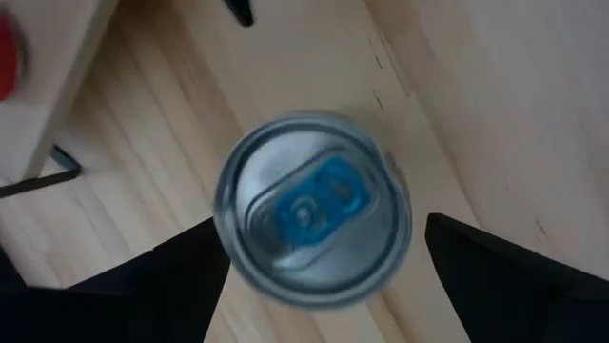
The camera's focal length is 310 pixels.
- Relative to my fingertips, how far to the side is the silver can? Reply in plain English.
- The arm's lateral step to align the jaws with the silver can is 0.3 in to the left.
- Before grasping, in my camera's picture, do I need to go up or down to point straight at the silver can? Reply in plain English.
- To point straight at the silver can, the robot's hand shifts in its camera picture up.
